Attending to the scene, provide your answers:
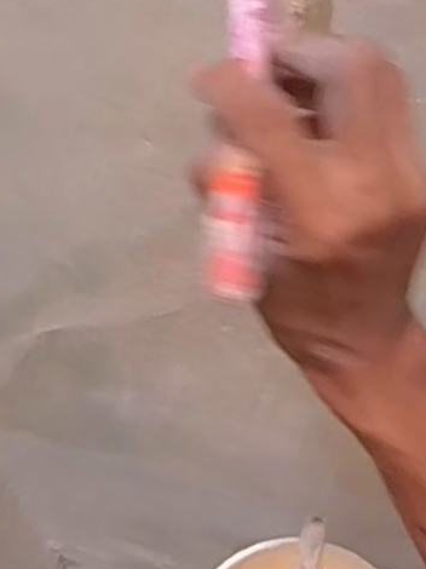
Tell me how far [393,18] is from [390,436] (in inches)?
7.90

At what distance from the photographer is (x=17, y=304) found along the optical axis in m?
0.756

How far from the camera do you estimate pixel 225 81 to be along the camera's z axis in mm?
248

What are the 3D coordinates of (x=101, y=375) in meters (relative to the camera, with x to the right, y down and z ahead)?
(-0.121, 0.101, 0.832)

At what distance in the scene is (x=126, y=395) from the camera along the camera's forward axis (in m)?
0.833

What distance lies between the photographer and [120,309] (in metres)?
0.679

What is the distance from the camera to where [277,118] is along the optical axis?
24.5 centimetres

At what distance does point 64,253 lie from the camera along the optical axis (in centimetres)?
64.0

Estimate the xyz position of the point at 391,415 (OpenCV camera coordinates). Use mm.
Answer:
(72, 53, 292)

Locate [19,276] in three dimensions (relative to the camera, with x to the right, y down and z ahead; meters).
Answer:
(-0.176, -0.007, 0.708)

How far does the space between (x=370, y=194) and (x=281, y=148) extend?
0.034 meters

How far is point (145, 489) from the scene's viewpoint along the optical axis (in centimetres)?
145.6

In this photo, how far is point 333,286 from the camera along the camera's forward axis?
0.860 ft

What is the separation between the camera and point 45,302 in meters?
0.738
